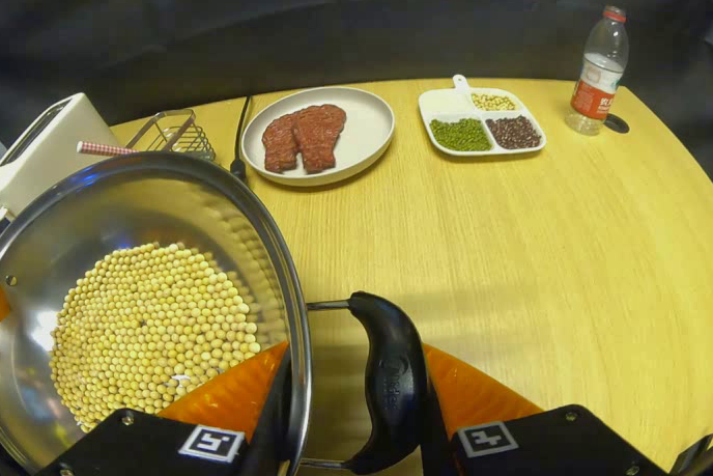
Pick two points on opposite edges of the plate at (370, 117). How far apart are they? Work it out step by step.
Physical size ≈ 20.9 cm
Edge pixels: (242, 147), (394, 125)
Size in pixels = √((394 - 242)² + (147 - 125)²) = 154 px
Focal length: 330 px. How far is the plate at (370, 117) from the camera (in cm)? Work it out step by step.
Depth = focal length · physical size / size in pixels = 330 · 20.9 / 154 = 44.8 cm
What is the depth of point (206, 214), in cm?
19.3
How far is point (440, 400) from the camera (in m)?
0.09
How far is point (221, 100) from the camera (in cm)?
57.0
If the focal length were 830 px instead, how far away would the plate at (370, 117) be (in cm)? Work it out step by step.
Depth = focal length · physical size / size in pixels = 830 · 20.9 / 154 = 112.6 cm
